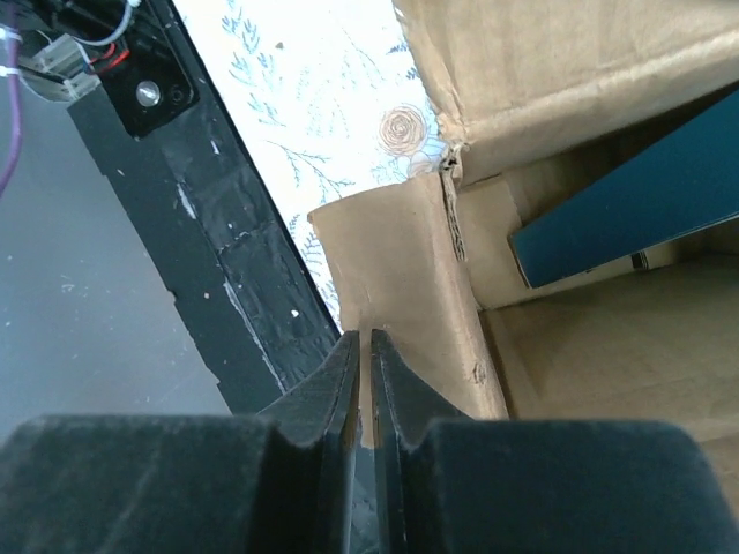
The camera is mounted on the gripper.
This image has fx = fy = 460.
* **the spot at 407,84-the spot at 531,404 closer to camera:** spot at 531,404
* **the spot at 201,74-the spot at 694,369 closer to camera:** spot at 694,369
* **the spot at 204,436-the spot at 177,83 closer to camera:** spot at 204,436
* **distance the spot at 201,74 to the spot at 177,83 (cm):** 2.1
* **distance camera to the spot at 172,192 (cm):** 37.7
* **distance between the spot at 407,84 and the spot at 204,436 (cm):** 33.8
